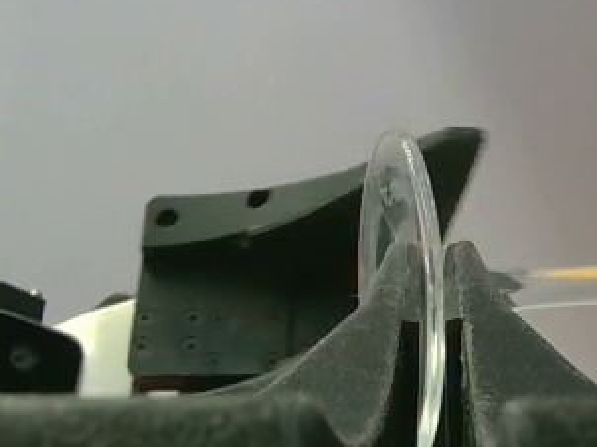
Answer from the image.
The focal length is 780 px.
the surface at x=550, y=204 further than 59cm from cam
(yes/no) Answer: Yes
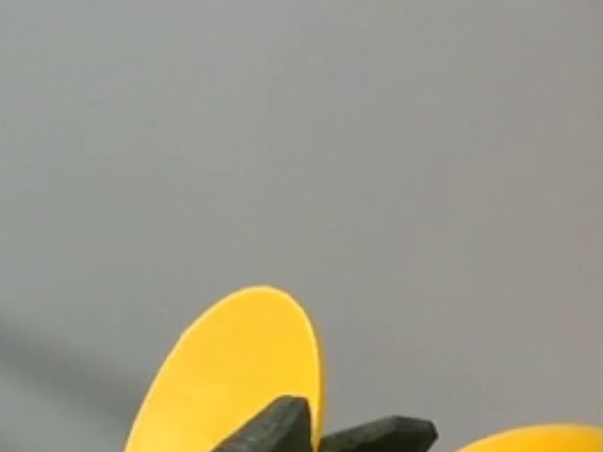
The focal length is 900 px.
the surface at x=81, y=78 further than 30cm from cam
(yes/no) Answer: Yes
